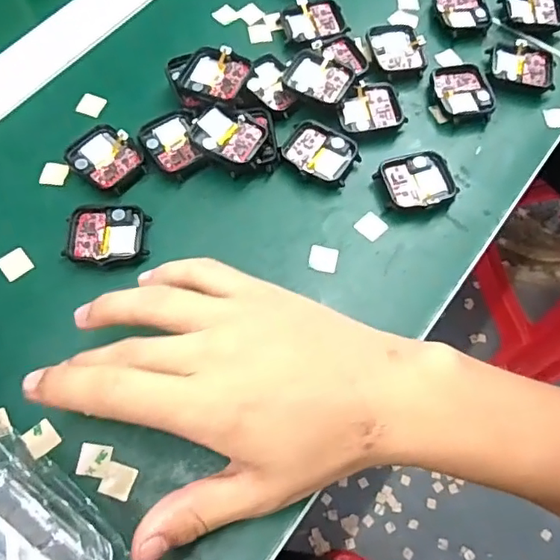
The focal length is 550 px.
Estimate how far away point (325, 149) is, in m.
0.344
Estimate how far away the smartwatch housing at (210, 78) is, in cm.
34.6
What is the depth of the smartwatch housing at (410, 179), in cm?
34.4
